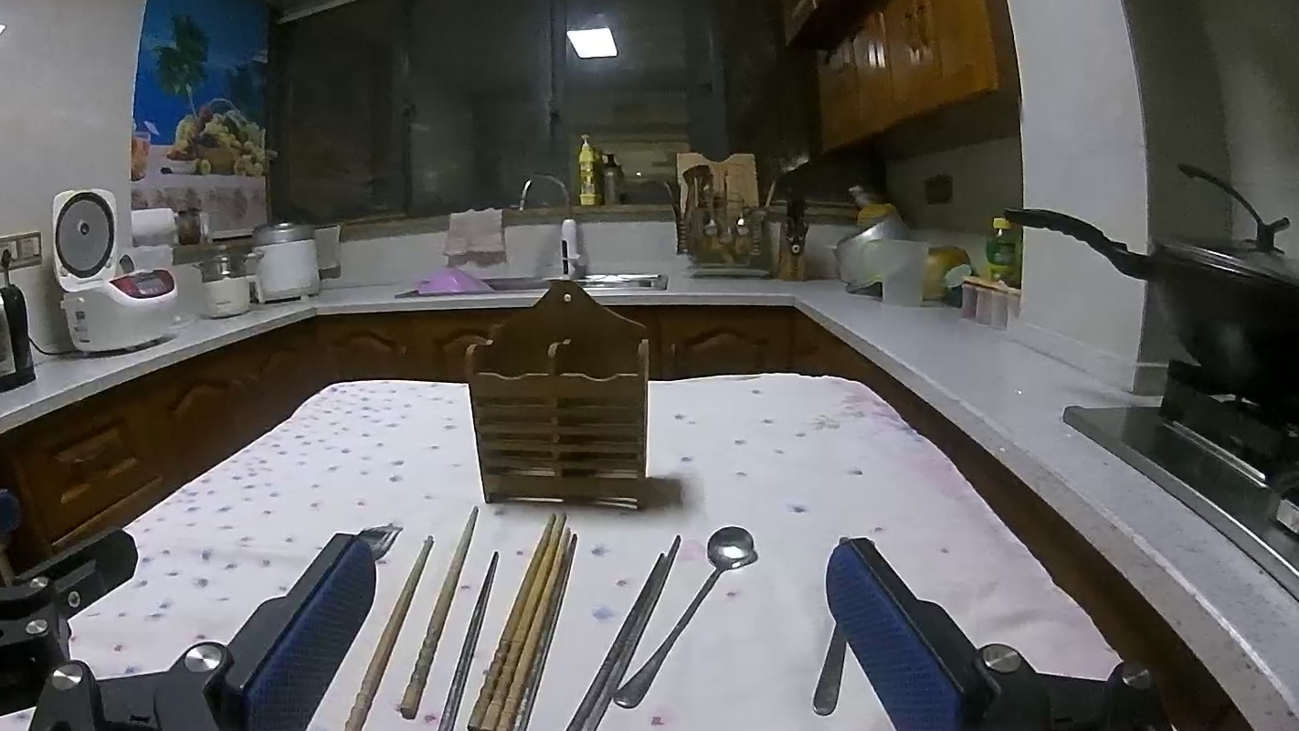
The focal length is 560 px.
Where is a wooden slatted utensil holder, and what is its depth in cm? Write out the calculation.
Position in the image: (559, 416)
Edge pixels: (471, 415), (648, 387)
Apparent size = √((648 − 471)² + (415 − 387)²) = 179 px
True size ≈ 15.0 cm
Depth = focal length × true size / apparent size = 560 × 15.0 / 179 = 46.9 cm
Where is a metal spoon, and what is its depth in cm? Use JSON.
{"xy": [691, 608], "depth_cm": 33.2}
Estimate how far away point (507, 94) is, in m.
2.07
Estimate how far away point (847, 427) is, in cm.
60.5
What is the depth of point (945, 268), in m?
1.25
